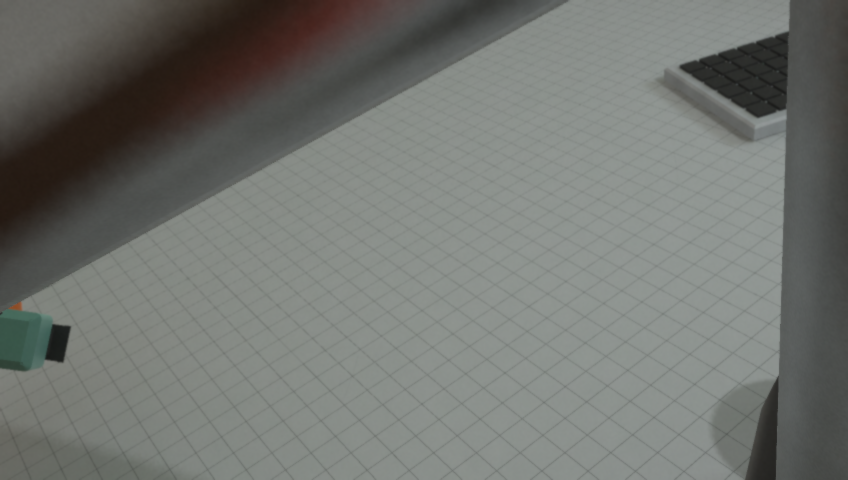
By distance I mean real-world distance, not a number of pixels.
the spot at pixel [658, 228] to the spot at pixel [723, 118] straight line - 0.153 meters
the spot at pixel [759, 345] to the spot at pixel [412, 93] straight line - 0.445 meters
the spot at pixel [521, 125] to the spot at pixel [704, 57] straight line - 0.172 meters
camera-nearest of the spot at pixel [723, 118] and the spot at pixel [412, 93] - the spot at pixel [723, 118]
